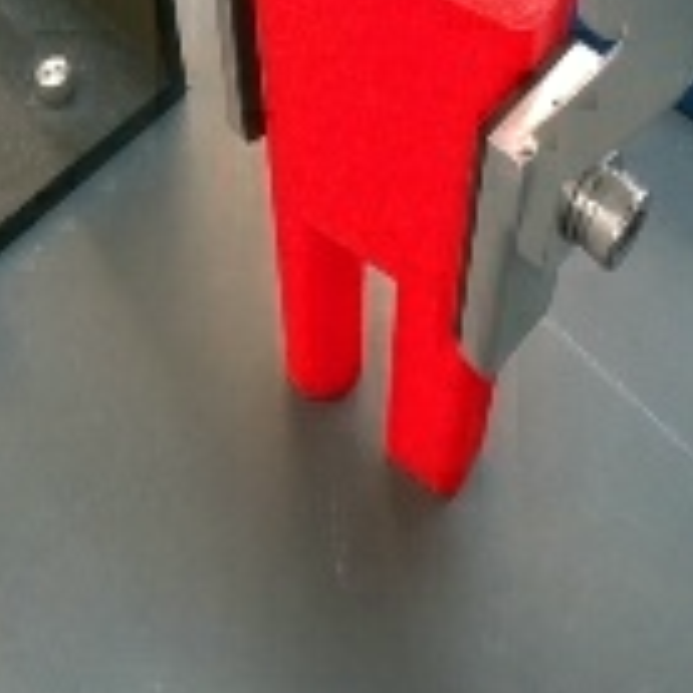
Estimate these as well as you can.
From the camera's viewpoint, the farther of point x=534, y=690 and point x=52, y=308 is point x=52, y=308.
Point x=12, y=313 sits 20.9 centimeters from the camera.
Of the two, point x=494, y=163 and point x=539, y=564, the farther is point x=539, y=564.
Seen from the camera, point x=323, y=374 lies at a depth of 19.1 centimeters.
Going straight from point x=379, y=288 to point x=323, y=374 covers 3.1 centimeters.
